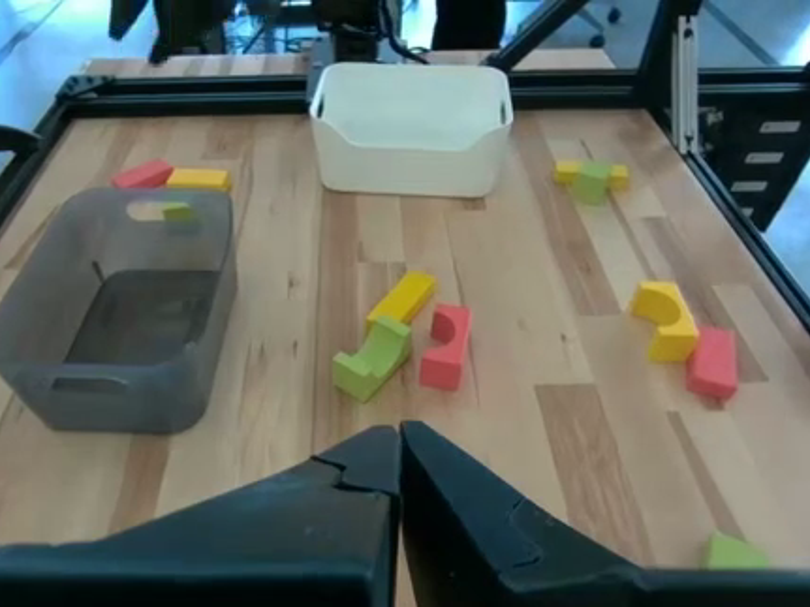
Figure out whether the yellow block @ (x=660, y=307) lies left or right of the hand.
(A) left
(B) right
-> (B) right
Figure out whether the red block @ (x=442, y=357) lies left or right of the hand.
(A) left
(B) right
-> (B) right
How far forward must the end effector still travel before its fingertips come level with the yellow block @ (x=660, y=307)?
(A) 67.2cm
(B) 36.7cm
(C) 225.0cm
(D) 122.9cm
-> (B) 36.7cm
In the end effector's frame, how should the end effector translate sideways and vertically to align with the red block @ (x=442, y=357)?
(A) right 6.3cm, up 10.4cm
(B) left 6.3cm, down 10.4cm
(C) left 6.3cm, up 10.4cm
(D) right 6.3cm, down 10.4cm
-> (D) right 6.3cm, down 10.4cm
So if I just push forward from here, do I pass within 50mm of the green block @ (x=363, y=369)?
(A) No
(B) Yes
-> (A) No
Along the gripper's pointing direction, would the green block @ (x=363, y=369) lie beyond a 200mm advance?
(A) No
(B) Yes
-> (B) Yes
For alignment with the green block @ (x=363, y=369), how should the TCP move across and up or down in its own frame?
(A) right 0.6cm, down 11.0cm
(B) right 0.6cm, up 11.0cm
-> (A) right 0.6cm, down 11.0cm
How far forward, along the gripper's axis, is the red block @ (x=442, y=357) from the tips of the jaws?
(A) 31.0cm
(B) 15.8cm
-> (A) 31.0cm
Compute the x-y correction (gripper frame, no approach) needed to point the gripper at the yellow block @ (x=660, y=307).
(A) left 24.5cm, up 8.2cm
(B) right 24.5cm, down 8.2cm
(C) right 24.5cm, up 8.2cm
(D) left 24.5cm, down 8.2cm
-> (B) right 24.5cm, down 8.2cm
